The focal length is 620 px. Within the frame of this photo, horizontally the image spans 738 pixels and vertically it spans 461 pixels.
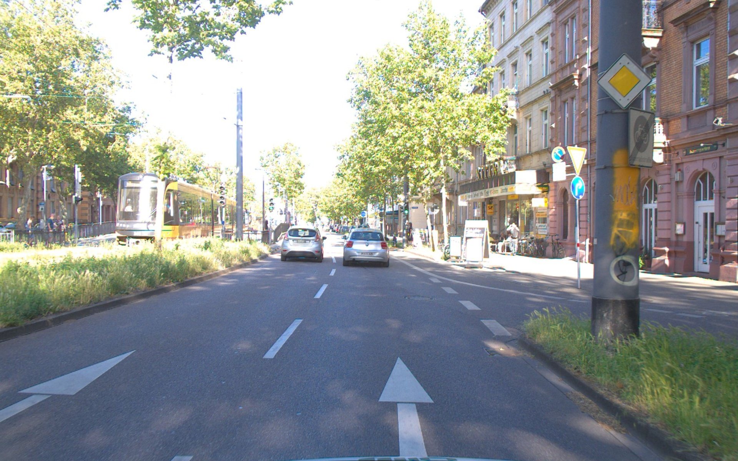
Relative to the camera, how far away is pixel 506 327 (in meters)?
9.73

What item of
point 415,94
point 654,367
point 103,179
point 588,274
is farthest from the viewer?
point 103,179

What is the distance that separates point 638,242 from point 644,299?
9.79 meters

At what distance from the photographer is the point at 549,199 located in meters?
32.3

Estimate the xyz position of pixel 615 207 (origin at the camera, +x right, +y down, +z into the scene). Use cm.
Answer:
(1087, -84, 2803)

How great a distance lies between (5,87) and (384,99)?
107 feet

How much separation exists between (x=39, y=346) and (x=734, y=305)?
43.3ft

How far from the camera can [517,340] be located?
28.7 feet

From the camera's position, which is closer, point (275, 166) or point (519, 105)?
point (519, 105)

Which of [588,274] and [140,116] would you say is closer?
[588,274]

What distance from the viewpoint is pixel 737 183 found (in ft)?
59.5

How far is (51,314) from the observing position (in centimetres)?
875

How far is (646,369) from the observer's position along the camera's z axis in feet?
17.1

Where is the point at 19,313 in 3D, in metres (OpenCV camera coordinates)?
(-4.61, 1.07, 8.06)

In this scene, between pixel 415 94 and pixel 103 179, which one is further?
pixel 103 179

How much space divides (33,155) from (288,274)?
4654cm

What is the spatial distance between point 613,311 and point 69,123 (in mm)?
60138

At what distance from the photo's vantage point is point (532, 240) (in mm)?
32744

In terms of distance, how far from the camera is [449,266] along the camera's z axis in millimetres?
25719

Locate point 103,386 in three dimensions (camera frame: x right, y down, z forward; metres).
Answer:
(-2.53, 1.42, 5.79)

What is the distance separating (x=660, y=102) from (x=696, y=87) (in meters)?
1.80

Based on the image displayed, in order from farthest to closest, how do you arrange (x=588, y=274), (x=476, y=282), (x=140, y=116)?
(x=140, y=116)
(x=588, y=274)
(x=476, y=282)

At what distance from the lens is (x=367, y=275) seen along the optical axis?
1987cm
